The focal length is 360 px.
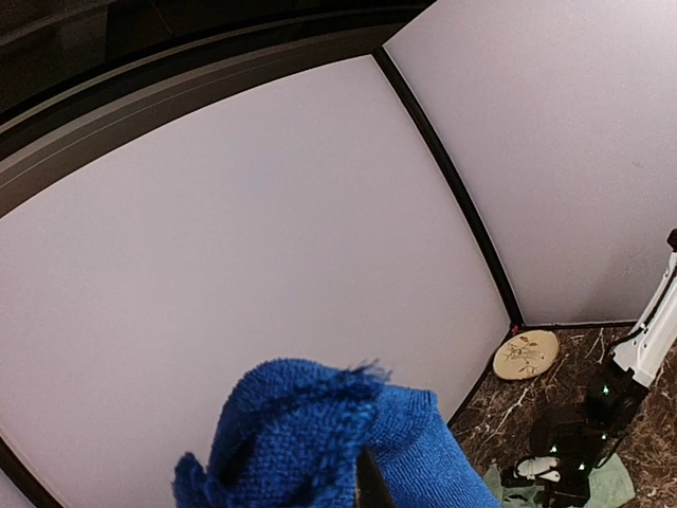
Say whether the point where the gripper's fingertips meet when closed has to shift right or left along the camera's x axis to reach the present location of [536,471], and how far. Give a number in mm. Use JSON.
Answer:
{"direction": "right", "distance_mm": 312}

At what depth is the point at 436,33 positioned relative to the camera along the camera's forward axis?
2.568 feet

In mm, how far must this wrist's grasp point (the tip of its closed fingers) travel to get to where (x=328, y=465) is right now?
28

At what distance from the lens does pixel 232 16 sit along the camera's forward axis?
6.656 ft

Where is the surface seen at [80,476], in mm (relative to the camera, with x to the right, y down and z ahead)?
(-423, 377, 436)

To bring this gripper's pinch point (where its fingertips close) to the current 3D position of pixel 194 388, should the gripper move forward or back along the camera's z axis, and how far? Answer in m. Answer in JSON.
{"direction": "forward", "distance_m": 0.482}

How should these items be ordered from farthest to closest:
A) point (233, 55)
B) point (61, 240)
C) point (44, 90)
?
point (233, 55)
point (44, 90)
point (61, 240)

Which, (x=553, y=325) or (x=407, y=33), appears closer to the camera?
(x=407, y=33)

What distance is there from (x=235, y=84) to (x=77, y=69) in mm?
1304

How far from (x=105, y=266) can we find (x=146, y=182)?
16.4cm

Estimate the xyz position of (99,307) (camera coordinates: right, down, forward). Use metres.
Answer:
(-0.377, 0.086, 0.510)

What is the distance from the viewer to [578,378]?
2.277ft

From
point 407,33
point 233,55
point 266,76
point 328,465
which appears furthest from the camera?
point 266,76

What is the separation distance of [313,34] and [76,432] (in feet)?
9.147

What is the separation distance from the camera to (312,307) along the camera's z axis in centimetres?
71.9

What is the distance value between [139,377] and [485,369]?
90.4cm

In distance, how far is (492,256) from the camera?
1.030m

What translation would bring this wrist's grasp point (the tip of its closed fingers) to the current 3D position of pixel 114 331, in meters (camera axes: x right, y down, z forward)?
(-0.357, 0.072, 0.426)

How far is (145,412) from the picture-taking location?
0.522 metres

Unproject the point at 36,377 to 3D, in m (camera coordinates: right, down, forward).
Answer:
(-0.476, 0.198, 0.432)

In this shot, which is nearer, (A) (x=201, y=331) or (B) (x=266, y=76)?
(A) (x=201, y=331)

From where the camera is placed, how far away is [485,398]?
0.846 metres

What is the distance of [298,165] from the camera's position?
2.454ft

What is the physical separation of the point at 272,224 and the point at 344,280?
0.638ft

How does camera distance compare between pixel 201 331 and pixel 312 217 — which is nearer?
pixel 201 331

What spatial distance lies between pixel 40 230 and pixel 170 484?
49.1 centimetres

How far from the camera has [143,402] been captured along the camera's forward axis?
52.3 centimetres
